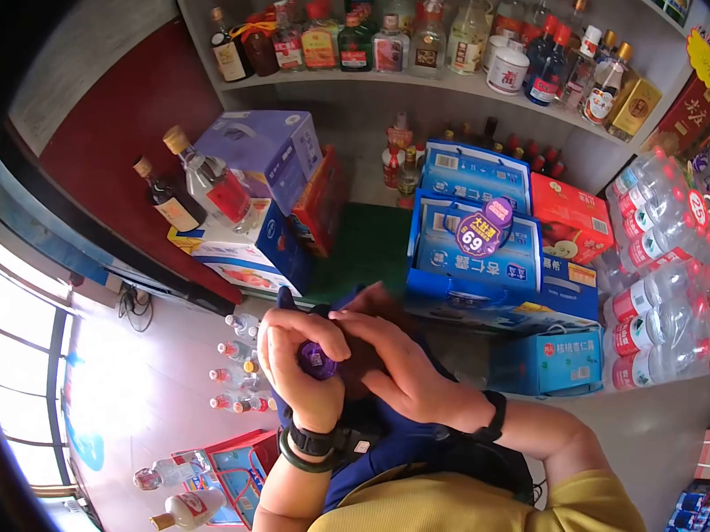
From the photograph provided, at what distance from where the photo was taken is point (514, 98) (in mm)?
393

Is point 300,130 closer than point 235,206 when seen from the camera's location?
No

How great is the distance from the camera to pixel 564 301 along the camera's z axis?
0.46m

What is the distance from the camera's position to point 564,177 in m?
0.61

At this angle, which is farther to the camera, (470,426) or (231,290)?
(231,290)

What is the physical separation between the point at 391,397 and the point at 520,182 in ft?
1.63

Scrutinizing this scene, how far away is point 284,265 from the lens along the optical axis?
23.61 inches

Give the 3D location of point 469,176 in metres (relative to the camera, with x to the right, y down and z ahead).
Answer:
(0.223, -0.182, 0.490)

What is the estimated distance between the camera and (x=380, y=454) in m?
0.34

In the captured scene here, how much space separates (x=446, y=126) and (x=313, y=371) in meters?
0.77

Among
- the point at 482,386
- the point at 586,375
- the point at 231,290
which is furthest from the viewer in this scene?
the point at 231,290

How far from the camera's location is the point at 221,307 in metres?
0.84

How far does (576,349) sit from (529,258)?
1.011 ft

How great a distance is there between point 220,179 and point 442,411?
0.43 metres

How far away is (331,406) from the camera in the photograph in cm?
23.8

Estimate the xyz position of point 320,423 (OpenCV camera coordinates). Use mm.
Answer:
(-37, 150, 231)

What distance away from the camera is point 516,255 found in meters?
0.41

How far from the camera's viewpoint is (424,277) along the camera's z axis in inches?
17.01

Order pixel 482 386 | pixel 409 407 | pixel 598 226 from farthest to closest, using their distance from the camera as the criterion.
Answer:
pixel 482 386 > pixel 598 226 > pixel 409 407

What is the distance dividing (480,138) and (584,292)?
540mm

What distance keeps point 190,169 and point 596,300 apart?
83.5 cm

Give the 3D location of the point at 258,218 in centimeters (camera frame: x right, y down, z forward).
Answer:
(-18.6, -9.1, 49.6)

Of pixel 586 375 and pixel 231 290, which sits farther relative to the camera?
pixel 231 290
